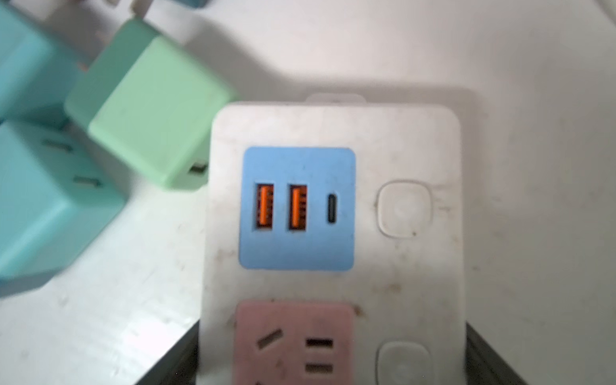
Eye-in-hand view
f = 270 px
The power strip seen at column 403, row 140 has a depth from the camera of 75 millimetres.
The distance from the camera to the spot at column 213, row 28 comes out to 114 millimetres.
In terms of distance to the camera, between the spot at column 73, row 379 and the spot at column 29, row 228 the larger belongs to the spot at column 73, row 379.
